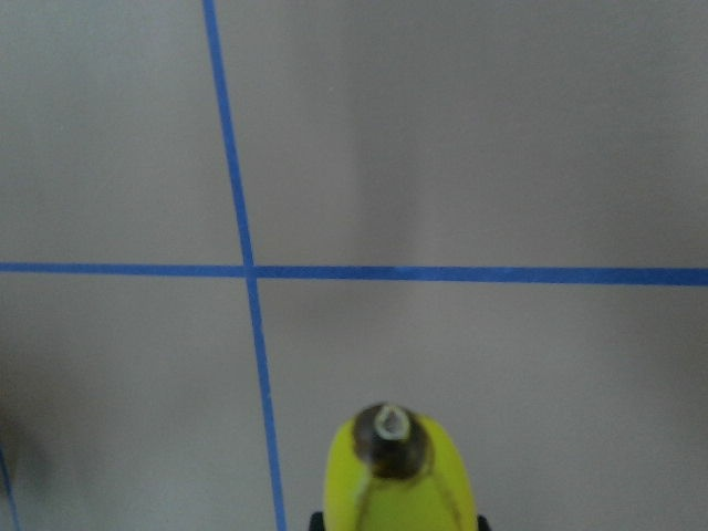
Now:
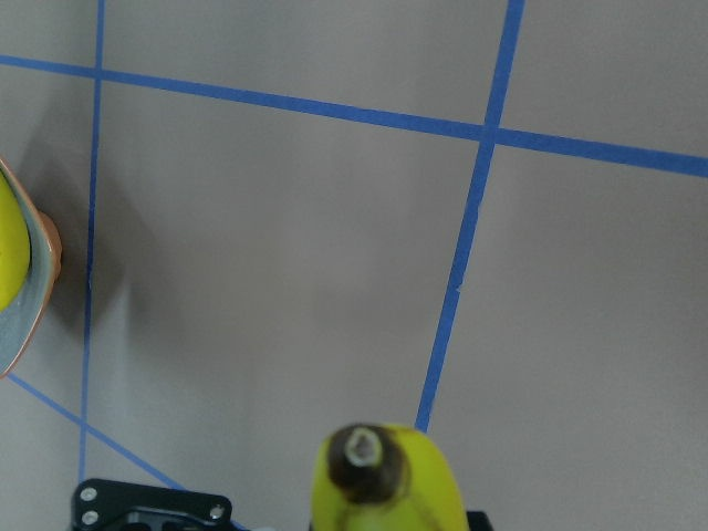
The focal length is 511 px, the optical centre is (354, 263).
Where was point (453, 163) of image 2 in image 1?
[233, 297]
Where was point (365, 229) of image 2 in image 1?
[189, 362]
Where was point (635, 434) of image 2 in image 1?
hidden
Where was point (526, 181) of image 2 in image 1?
[287, 304]
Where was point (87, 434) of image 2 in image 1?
out of view
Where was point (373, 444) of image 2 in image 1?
moved
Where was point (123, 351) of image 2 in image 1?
[37, 504]
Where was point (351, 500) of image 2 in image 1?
moved
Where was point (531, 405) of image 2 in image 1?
hidden
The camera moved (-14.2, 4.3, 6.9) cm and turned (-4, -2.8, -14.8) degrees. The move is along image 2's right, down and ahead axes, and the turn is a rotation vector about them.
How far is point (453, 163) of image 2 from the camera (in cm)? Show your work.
In image 1: (233, 297)
Lens distortion: small
Corrected for the turn = (233, 297) rotated by (4, 2.8, 14.8) degrees = (259, 233)
Shift in x = 259 - 453 = -194 px
Pixels from centre = 259 - 354 = -95 px
Depth = (focal length * move right - pixels from centre * move ahead) / shift = (511 * (-14.2) - (-95) * 6.9) / (-194) = (-7256.2 - (-655.5)) / (-194) = -6600.7 / (-194) = 34.0 cm
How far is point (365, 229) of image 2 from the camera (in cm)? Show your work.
In image 1: (189, 362)
Lens distortion: small
Corrected for the turn = (189, 362) rotated by (4, 2.8, 14.8) degrees = (202, 284)
Shift in x = 202 - 365 = -163 px
Pixels from centre = 202 - 354 = -152 px
Depth = (focal length * move right - pixels from centre * move ahead) / shift = (511 * (-14.2) - (-152) * 6.9) / (-163) = (-7256.2 - (-1048.8)) / (-163) = -6207.4 / (-163) = 38.1 cm
